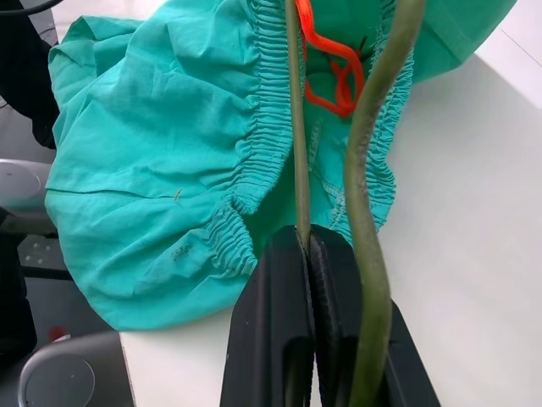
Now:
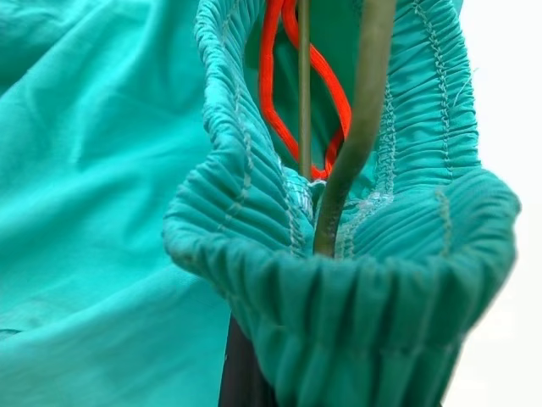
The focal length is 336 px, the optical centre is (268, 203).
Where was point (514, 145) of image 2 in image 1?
[500, 111]
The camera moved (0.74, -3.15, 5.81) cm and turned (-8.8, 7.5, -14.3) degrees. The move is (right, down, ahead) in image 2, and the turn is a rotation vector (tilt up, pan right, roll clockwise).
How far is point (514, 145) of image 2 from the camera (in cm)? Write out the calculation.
Match in image 1: (500, 111)
Lens distortion: small
Corrected for the turn = (500, 111) rotated by (8.8, -7.5, 14.3) degrees = (469, 117)
Disparity in x = 469 − 514 = -45 px
Pixels from centre = 469 − 268 = 201 px
Depth = (focal length × move right − pixels from centre × move ahead) ÷ disparity = (336 × 0.74 − 201 × 5.81) ÷ (-45) = (248.64 − 1167.81) ÷ (-45) = -919.17 ÷ (-45) = 20.4 cm
